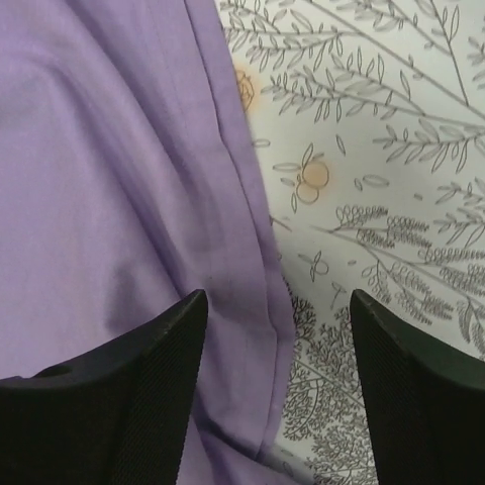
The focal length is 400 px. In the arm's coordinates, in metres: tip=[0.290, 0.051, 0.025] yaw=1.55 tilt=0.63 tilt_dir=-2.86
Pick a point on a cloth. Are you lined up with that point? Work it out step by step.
Cloth: at (111, 196)
Going straight down, the gripper lands at: (285, 283)
Offset right in the picture ≈ -0.070 m
Offset up in the picture ≈ 0.035 m
Picture right, in the arm's axes = (cos(yaw), sin(yaw)) = (cos(1.55), sin(1.55)) = (0.021, 1.000)
Picture up, in the arm's axes = (-sin(yaw), cos(yaw)) = (-1.000, 0.021)
Move = offset right · picture right + offset up · picture up = -0.070 · (0.021, 1.000) + 0.035 · (-1.000, 0.021) = (-0.036, -0.069) m
Target = tip + move = (0.290, 0.051) + (-0.036, -0.069) = (0.254, -0.018) m
Distance to move = √((-0.036)² + (-0.069)²) = 0.078 m
Lined up (within 0.02 m)? 0.078 ≥ 0.02, so no
